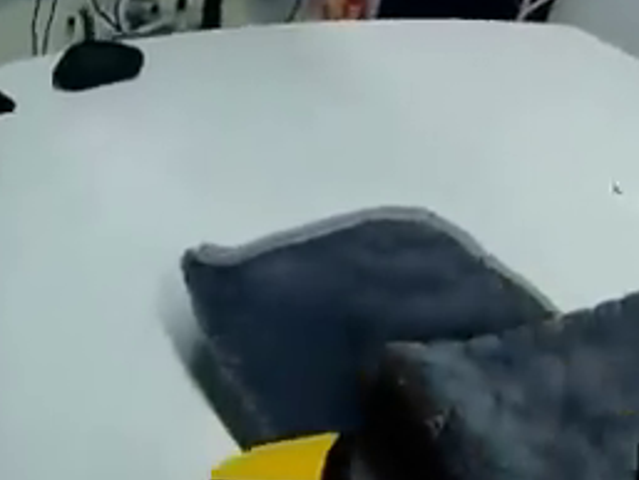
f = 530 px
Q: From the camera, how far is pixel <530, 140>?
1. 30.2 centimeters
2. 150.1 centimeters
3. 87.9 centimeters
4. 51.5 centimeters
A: 4
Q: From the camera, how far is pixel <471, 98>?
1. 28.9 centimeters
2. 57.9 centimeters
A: 2
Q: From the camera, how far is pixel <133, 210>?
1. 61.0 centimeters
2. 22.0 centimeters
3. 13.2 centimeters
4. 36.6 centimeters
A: 4
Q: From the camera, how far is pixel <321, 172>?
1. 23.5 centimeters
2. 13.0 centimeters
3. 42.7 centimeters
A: 3
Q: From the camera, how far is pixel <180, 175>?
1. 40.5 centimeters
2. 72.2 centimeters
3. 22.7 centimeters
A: 1
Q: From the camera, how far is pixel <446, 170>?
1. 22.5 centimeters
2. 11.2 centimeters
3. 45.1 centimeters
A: 3
